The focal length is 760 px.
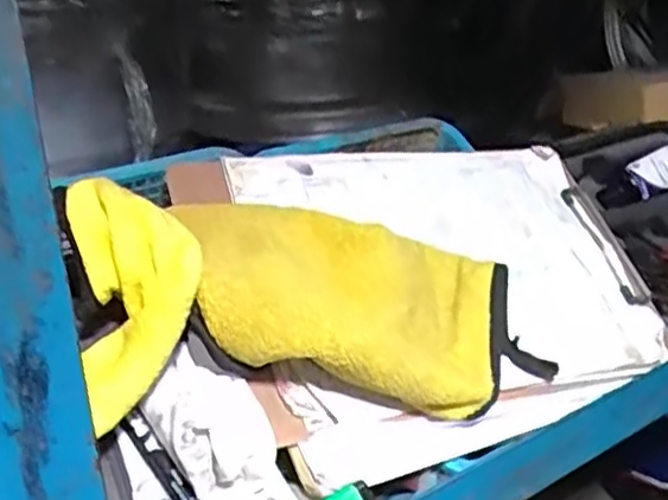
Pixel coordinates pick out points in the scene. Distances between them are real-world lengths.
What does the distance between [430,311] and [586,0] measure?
119.9 centimetres

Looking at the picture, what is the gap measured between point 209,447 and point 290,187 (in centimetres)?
22.8

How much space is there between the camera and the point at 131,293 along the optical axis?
0.414 metres

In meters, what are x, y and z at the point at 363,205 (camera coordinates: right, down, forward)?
(0.023, -0.034, 0.586)

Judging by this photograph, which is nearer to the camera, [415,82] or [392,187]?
[392,187]

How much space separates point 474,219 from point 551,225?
72mm

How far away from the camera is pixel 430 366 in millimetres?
458

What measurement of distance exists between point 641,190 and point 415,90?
0.704m

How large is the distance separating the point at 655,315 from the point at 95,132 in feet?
1.940

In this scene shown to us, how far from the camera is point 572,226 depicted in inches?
25.11

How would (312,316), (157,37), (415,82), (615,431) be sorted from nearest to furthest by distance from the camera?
1. (312,316)
2. (615,431)
3. (157,37)
4. (415,82)

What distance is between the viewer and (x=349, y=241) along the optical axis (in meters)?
0.472

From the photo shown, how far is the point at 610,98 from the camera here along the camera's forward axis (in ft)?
3.926

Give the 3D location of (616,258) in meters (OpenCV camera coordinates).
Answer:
(0.231, 0.007, 0.621)

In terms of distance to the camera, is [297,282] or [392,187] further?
[392,187]

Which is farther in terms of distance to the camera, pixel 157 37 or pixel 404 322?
pixel 157 37

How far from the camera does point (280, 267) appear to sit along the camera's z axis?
1.448 ft

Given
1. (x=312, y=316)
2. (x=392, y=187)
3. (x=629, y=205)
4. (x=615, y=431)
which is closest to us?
(x=312, y=316)

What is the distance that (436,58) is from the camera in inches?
61.33

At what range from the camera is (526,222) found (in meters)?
0.627

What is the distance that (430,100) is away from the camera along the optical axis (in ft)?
4.907

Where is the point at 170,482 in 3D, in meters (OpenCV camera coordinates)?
(-0.091, 0.130, 0.423)

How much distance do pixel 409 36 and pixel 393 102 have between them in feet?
0.586
